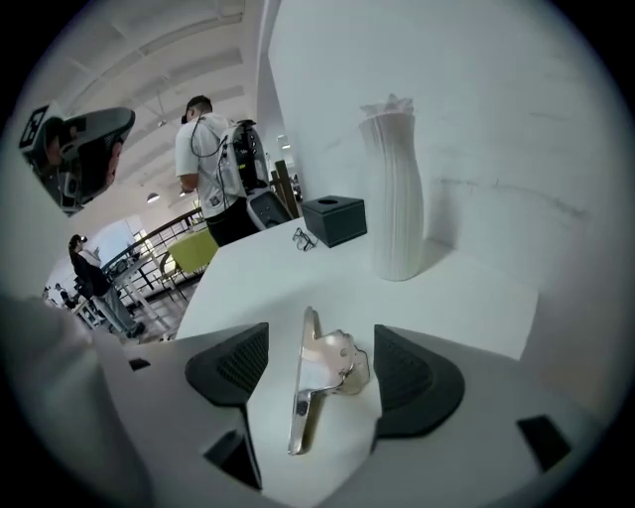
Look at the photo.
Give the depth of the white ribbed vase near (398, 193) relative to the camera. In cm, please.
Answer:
17.3 cm
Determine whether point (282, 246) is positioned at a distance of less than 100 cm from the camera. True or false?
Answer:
true
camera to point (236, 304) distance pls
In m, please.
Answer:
0.271 m
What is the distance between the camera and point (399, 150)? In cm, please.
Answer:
14.7 cm
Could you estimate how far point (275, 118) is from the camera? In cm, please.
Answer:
226.2 cm
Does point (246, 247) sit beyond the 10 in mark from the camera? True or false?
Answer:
true
